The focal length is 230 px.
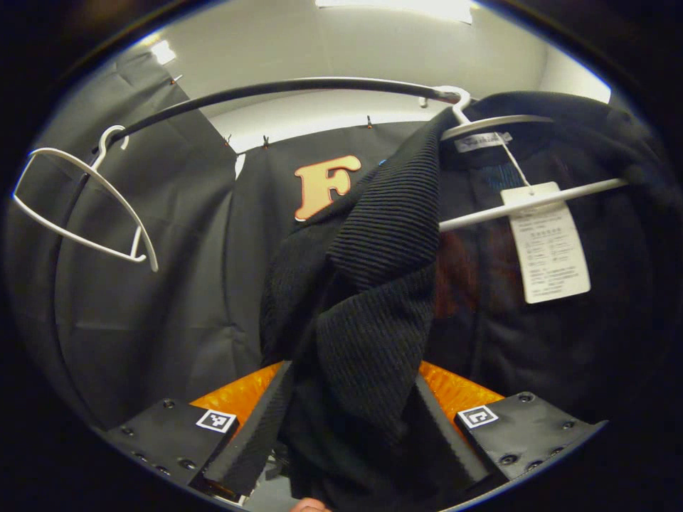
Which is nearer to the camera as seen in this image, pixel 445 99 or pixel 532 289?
pixel 532 289

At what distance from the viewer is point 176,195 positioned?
2.177 feet

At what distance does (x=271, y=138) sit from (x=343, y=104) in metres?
0.754

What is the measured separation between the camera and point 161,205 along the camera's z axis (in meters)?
0.585

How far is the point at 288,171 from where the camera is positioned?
969 mm

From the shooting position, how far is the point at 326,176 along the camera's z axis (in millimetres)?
882

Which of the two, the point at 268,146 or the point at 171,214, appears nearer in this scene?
the point at 171,214

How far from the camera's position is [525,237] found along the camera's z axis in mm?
114

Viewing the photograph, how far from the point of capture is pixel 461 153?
153mm

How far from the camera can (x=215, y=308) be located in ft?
2.428

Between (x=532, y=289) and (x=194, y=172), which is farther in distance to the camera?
(x=194, y=172)

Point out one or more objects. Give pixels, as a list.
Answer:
- dark curved rail (288, 87)
- white paper tag (547, 249)
- empty white hanger (92, 205)
- black ribbed garment (380, 285)

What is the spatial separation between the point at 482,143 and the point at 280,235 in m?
0.808

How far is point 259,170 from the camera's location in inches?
40.51

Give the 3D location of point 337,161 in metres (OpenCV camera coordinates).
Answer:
(-0.017, -0.459, 0.899)

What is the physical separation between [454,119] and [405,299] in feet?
0.627

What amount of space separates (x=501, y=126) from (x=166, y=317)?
91.8 centimetres

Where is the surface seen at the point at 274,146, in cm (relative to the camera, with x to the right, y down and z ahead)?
(-36.5, -67.9, 107.7)
